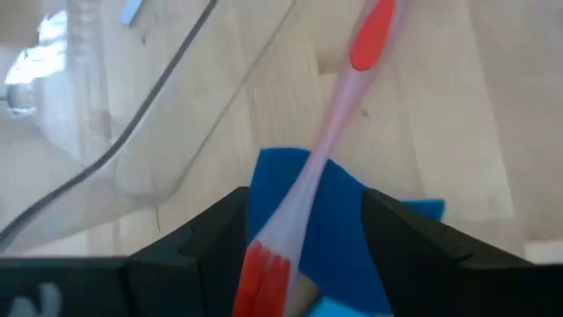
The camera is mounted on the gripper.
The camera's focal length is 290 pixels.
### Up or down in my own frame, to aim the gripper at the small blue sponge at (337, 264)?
Down

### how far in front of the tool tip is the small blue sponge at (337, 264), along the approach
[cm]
Approximately 3.0 cm

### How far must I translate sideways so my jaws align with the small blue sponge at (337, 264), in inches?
Right by 0.8 in

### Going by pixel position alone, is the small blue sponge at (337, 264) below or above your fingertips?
Below

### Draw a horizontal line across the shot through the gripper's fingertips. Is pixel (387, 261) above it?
No

